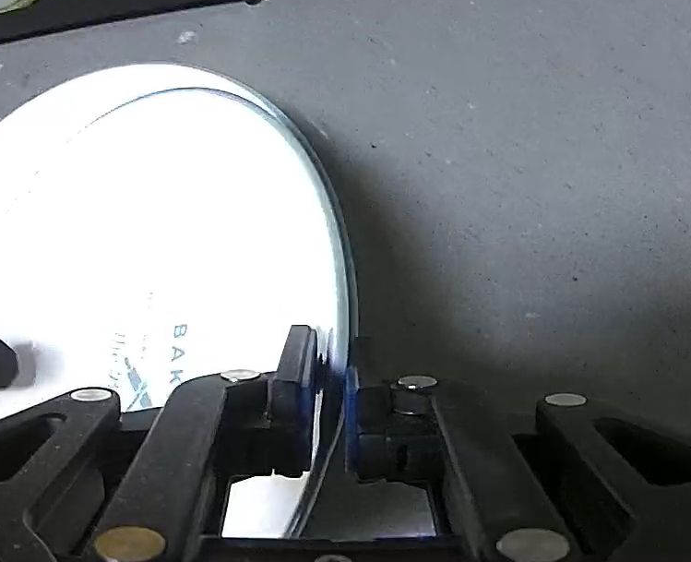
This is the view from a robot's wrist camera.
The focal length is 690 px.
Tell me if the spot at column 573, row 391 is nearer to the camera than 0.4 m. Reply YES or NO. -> YES
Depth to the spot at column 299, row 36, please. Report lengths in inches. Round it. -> 11 in
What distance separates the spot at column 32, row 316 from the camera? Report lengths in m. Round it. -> 0.21 m
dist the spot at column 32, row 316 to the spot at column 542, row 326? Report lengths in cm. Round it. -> 16 cm
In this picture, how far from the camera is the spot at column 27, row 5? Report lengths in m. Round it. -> 0.32 m
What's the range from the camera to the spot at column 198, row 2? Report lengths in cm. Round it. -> 28 cm
